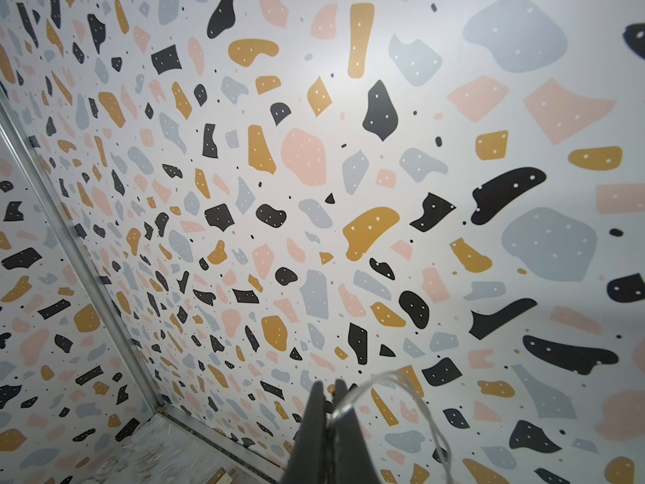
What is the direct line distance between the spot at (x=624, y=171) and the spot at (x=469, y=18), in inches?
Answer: approx. 5.5 inches
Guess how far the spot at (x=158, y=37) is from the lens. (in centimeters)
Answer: approx. 33.8 centimeters
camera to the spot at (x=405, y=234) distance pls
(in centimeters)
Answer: approx. 26.4 centimeters
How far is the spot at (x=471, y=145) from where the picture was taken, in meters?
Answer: approx. 0.210 meters
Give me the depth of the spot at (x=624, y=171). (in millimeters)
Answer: approx. 170 millimeters
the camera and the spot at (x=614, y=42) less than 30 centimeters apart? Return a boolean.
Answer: true
